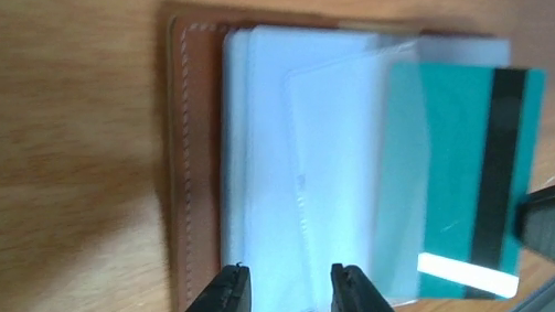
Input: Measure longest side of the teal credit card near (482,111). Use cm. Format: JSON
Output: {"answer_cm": 8.4}
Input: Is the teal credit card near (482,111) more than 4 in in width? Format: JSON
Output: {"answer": false}
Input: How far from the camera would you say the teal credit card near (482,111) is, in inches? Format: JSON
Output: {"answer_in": 5.8}
